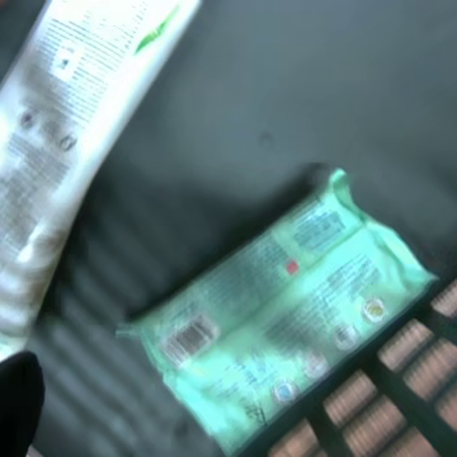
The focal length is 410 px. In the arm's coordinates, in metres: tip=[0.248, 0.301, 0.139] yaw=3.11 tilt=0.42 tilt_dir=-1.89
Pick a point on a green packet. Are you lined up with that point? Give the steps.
Green packet: at (267, 321)
Where the gripper would land: (223, 287)
Gap right in the image ~ 0.020 m
Gap up in the image ~ -0.015 m
Image right, in the arm's axes = (cos(yaw), sin(yaw)) = (cos(3.11), sin(3.11)) = (-1.000, 0.032)
Image up, in the arm's axes = (-sin(yaw), cos(yaw)) = (-0.032, -1.000)
Move = gap right * image right + gap up * image up = 0.020 * (-1.000, 0.032) + (-0.015) * (-0.032, -1.000) = (-0.020, 0.016) m
New position = tip + move = (0.248, 0.301) + (-0.020, 0.016) = (0.228, 0.317) m
Length of the move = sqrt((-0.020)**2 + 0.016**2) = 0.026 m
Lined up (within 0.02 m)? 0.026 >= 0.02, so no
